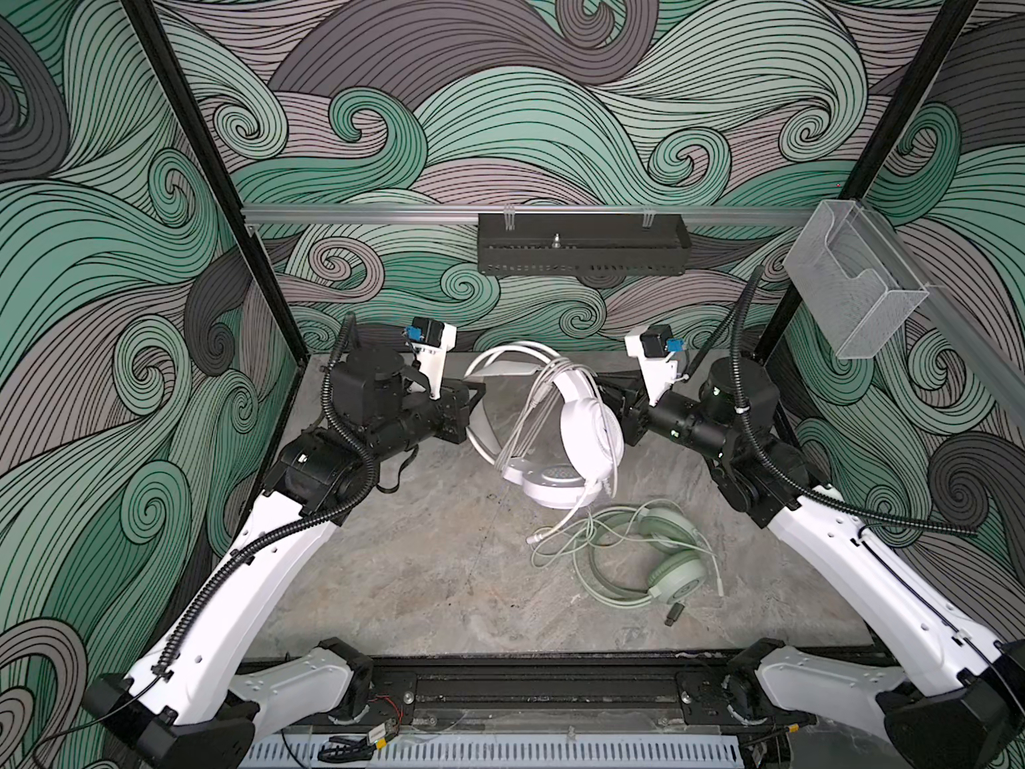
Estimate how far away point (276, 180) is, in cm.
94.2
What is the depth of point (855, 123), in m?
0.870
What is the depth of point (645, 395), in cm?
58.2
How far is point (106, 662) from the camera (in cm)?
67.2
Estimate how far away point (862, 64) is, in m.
0.799
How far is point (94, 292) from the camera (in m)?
0.658
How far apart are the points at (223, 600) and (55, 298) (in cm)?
48.2
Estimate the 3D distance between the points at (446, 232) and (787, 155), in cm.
67.9
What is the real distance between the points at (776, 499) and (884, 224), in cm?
71.0
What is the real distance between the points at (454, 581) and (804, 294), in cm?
88.1
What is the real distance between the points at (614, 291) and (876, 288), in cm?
52.6
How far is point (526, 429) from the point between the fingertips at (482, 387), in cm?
11.0
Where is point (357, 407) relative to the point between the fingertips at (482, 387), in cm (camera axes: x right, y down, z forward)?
-10.8, 2.1, -20.2
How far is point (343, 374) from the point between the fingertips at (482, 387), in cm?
23.8
